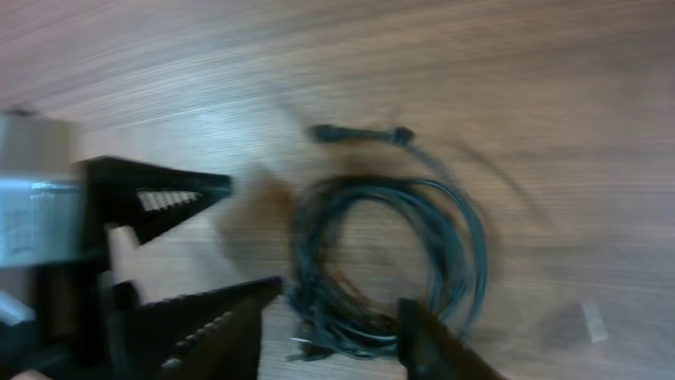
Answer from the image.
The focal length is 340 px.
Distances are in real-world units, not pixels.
the spot at pixel 476,331 → the spot at pixel 441,249 length: 0.057 m
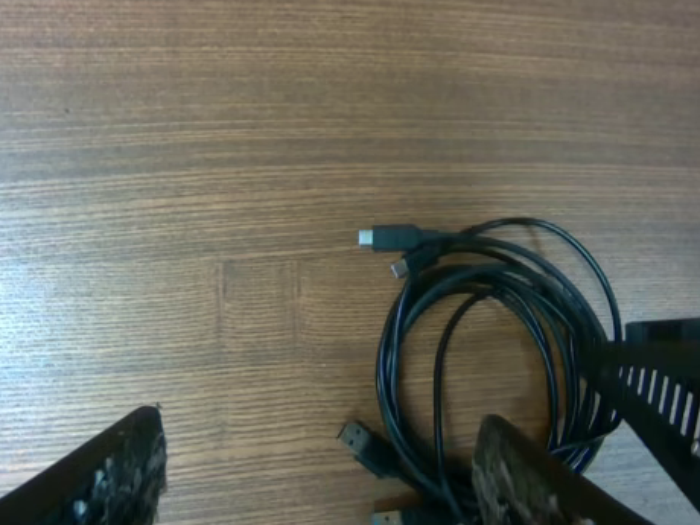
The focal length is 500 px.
the spot at pixel 190,58 → the spot at pixel 653,355 length: 0.250 m
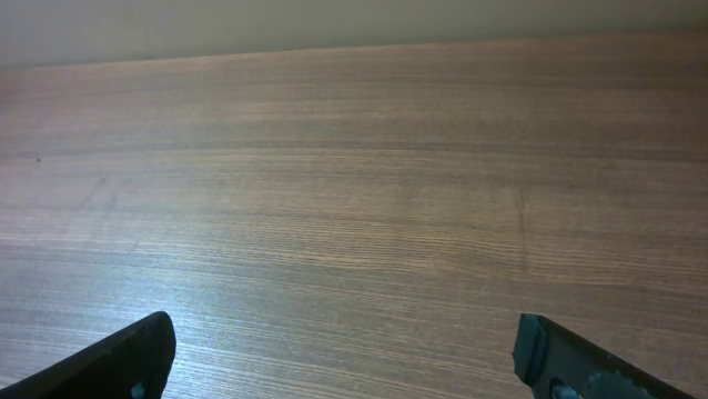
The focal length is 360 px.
the spot at pixel 83,130 → the spot at pixel 481,263 length: 0.566 m
